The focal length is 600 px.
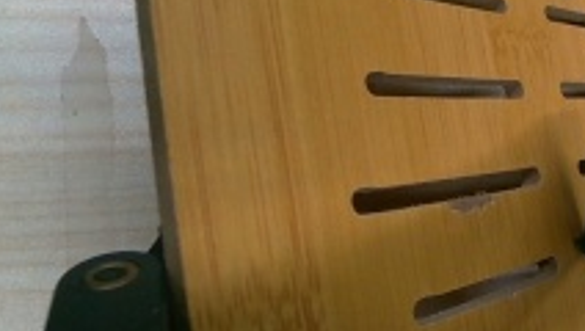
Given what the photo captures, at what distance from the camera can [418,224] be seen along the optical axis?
0.267 feet

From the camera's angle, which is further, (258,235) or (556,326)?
(556,326)

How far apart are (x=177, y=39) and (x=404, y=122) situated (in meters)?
0.033

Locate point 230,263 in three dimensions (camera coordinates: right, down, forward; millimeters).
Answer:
(-6, 11, 68)

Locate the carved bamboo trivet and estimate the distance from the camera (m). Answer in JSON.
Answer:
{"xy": [387, 150], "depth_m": 0.081}

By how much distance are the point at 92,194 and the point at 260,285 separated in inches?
2.88

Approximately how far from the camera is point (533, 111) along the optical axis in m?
0.098

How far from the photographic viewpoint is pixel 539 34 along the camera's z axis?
105 millimetres

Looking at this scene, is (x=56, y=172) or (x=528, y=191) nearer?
(x=528, y=191)

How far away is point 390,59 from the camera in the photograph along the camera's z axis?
3.32 inches

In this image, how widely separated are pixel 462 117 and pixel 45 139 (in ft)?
0.286

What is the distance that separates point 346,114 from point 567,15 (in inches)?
2.59

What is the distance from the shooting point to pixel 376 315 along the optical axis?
7.5 centimetres

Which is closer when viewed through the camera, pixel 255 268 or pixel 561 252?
pixel 255 268

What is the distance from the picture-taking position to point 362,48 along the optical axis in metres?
0.082

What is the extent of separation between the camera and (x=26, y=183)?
13.1cm

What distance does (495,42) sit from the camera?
9.6 centimetres

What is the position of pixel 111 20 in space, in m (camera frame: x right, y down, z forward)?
(-0.038, -0.032, 0.136)
